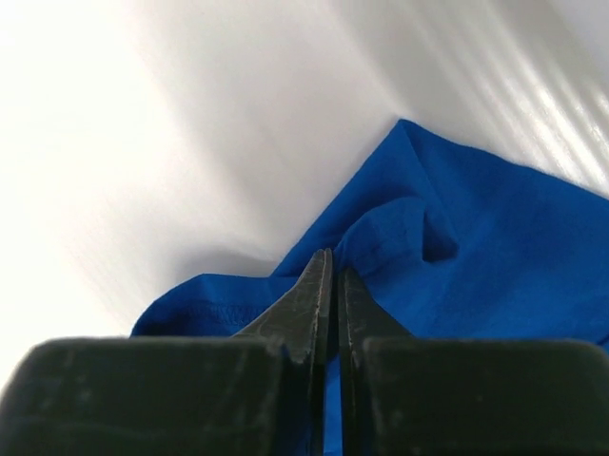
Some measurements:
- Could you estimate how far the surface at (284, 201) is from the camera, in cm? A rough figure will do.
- 17 centimeters
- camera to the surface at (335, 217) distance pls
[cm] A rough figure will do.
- 15 centimeters
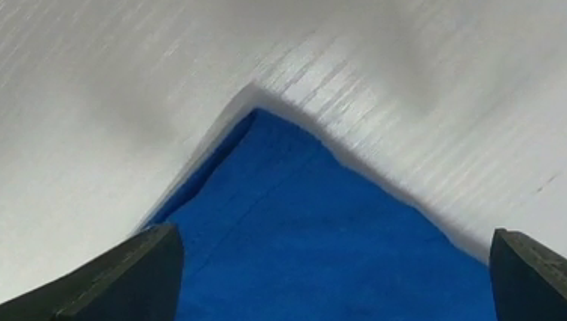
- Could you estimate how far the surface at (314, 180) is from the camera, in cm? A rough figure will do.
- 18 centimeters
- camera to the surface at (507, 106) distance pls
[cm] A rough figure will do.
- 17 centimeters
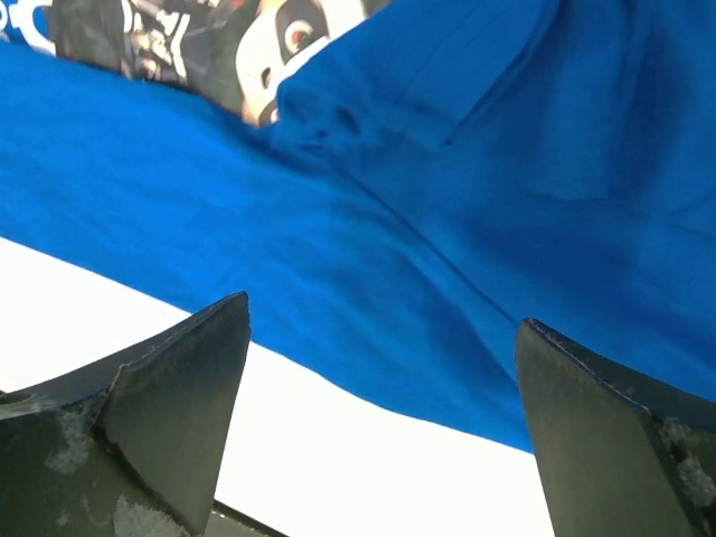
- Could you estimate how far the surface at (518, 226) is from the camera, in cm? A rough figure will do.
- 17 centimeters
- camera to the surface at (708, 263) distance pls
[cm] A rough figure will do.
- 15 centimeters
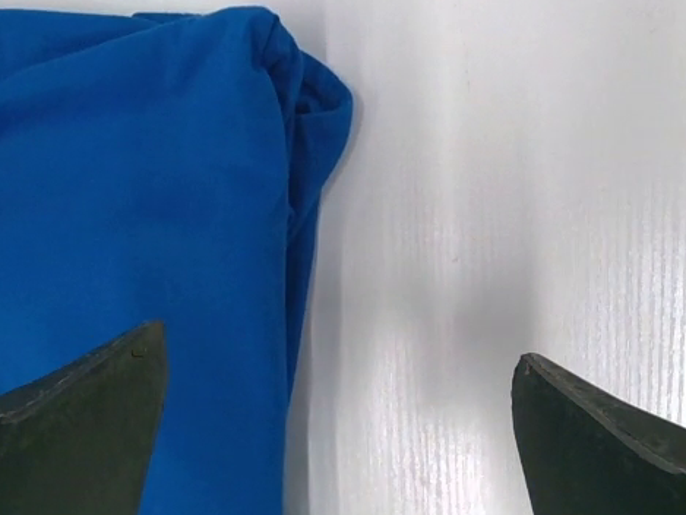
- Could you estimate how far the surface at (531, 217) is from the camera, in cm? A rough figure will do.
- 23 centimeters
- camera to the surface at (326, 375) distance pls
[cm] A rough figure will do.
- 25 centimeters
